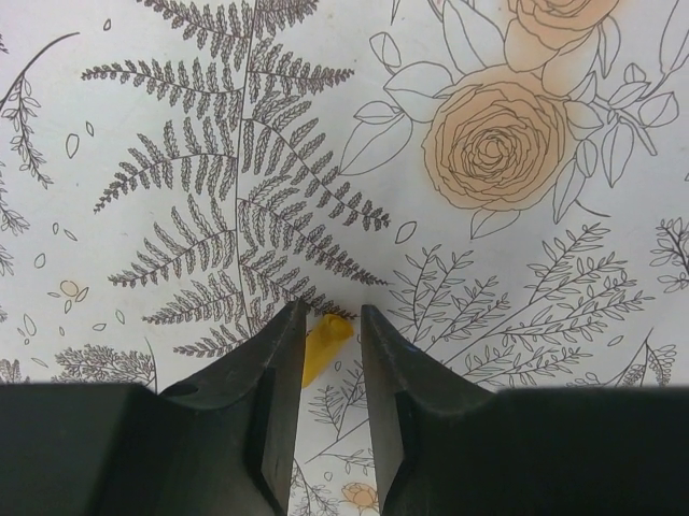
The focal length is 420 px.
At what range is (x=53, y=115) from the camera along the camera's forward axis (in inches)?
5.04

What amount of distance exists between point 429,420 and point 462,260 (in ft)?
0.327

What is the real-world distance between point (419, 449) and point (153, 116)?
0.118 m

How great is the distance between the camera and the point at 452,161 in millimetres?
122

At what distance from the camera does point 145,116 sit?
0.411 feet

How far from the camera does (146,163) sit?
0.132 metres

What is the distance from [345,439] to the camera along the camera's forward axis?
18.6 centimetres

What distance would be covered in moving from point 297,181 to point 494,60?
0.207 ft

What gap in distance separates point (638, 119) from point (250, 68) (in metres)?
0.105

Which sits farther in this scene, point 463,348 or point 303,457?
point 303,457

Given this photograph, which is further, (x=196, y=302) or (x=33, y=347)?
(x=33, y=347)

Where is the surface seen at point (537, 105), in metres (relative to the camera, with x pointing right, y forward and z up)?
(0.054, 0.112, 0.042)

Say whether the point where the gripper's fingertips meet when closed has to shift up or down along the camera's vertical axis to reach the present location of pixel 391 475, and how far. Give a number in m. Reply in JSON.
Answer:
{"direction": "down", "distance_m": 0.020}

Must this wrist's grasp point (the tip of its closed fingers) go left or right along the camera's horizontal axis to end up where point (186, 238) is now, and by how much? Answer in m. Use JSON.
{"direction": "left", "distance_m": 0.050}

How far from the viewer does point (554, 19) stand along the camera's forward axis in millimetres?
102

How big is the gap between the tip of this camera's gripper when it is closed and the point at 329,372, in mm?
32

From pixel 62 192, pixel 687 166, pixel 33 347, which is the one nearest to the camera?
pixel 687 166

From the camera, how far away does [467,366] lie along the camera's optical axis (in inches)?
6.22

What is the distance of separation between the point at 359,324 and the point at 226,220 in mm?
59

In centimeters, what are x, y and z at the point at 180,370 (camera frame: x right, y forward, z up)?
(-6.5, 17.7, -4.6)

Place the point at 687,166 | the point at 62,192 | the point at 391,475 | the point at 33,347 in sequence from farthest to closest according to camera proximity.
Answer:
the point at 33,347 → the point at 62,192 → the point at 687,166 → the point at 391,475

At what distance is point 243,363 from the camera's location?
0.294 feet

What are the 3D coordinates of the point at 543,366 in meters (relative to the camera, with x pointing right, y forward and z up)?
(0.076, 0.154, -0.038)

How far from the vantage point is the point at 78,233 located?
0.148 m

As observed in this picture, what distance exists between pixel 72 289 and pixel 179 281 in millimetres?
45

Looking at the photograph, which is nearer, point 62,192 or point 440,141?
point 440,141

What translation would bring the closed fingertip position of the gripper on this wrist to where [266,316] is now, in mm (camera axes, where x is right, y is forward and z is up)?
(-25, 8, -2)
